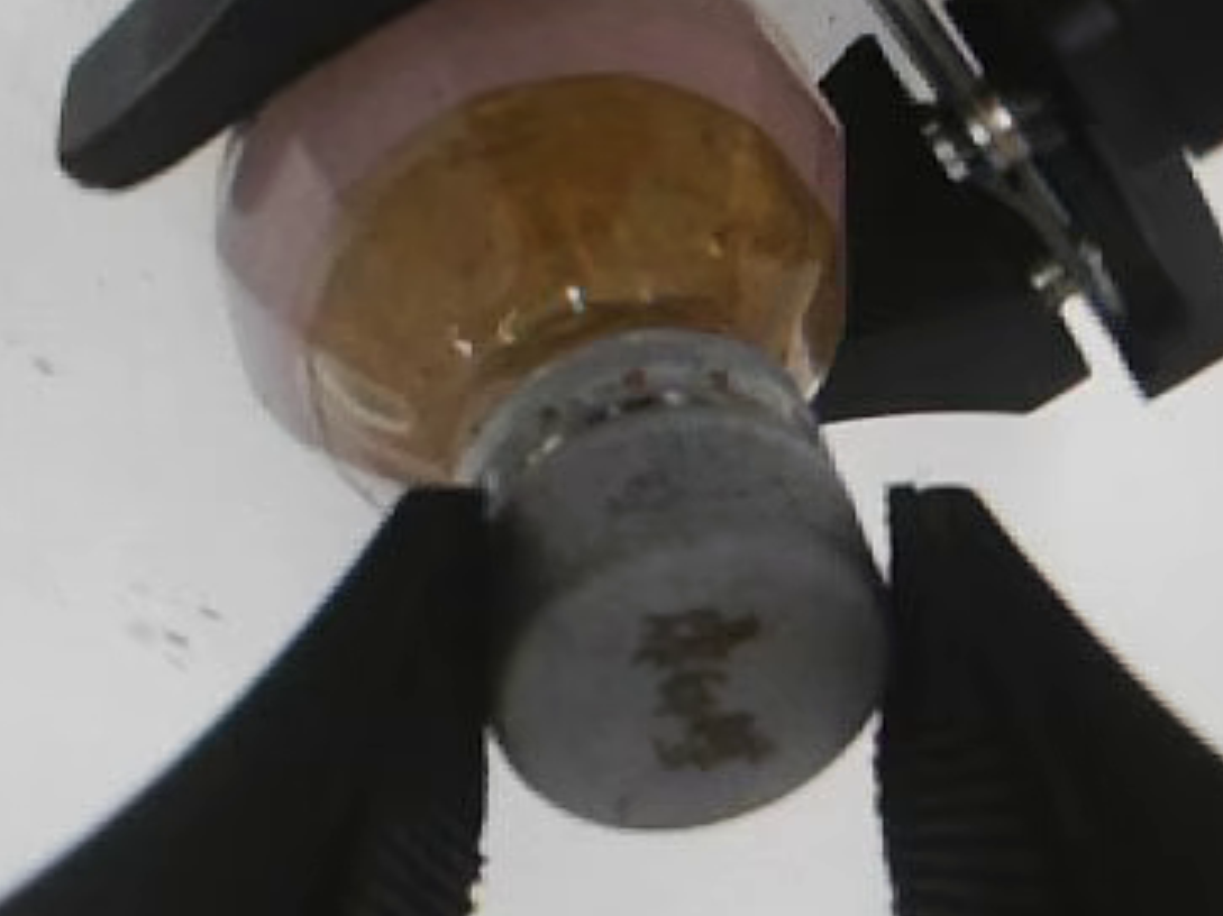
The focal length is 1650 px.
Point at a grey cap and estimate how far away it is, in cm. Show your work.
Position in the image: (688, 617)
Endpoints: (655, 333), (706, 822)
Apparent size = sqrt((706 - 655)**2 + (822 - 333)**2) = 492 px
True size ~ 3.5 cm
Depth = focal length * true size / apparent size = 1650 * 3.5 / 492 = 11.7 cm
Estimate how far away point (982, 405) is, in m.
0.19
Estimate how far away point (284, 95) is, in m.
0.15
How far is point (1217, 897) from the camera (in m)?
0.07
